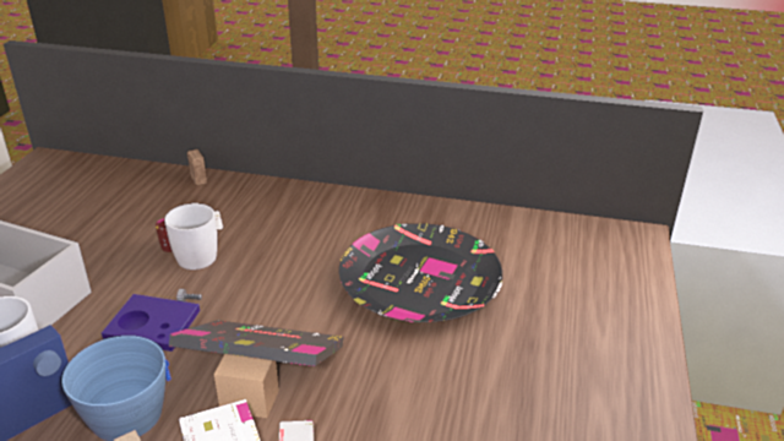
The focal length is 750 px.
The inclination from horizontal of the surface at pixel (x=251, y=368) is 0°.
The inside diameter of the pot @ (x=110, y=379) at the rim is 4.2 inches.
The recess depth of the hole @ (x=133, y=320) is 0.4 inches.
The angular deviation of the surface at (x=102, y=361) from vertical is 10°.
